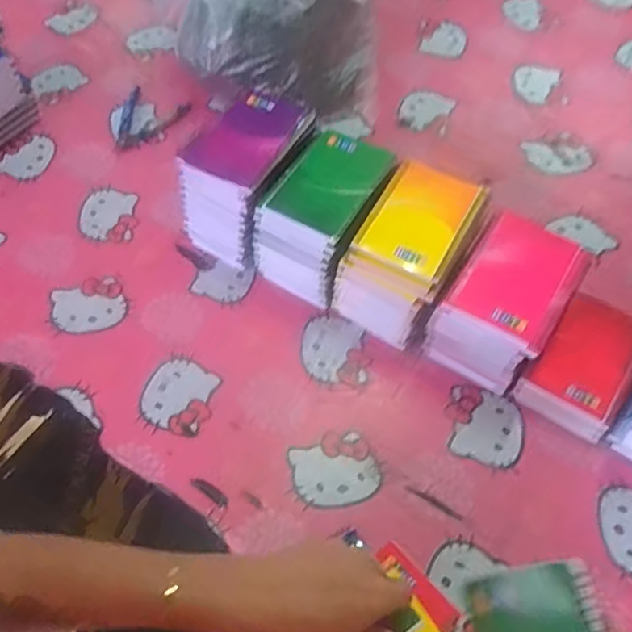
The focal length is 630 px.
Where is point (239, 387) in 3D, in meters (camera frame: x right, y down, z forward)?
(-0.079, 0.073, 0.630)

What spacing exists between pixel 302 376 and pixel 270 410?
0.165 feet

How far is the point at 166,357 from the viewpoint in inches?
25.23

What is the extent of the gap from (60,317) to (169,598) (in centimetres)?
38.5

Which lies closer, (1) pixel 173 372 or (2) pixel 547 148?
(1) pixel 173 372

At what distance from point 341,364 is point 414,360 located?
7.7 centimetres

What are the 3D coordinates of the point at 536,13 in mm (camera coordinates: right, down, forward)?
(325, -452, 1017)

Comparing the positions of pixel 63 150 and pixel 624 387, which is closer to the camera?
pixel 624 387

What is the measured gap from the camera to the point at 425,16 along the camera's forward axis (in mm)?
1005

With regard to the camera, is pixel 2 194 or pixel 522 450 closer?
pixel 522 450

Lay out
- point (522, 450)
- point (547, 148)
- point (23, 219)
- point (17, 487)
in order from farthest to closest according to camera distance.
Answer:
1. point (547, 148)
2. point (23, 219)
3. point (522, 450)
4. point (17, 487)

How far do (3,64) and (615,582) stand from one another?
83.5cm

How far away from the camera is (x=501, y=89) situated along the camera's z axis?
0.92m

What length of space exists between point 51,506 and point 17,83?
0.52 meters

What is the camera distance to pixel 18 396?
1.971 ft

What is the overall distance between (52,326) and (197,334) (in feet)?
0.52

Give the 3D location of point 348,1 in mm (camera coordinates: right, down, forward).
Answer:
(35, -377, 788)

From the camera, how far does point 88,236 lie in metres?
0.72

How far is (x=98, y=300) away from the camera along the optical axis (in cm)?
67.3

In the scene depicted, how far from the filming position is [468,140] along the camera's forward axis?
0.85 meters

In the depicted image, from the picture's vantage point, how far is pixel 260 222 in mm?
635

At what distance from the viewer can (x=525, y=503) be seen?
58.2 cm

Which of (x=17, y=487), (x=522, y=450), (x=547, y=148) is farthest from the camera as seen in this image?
(x=547, y=148)
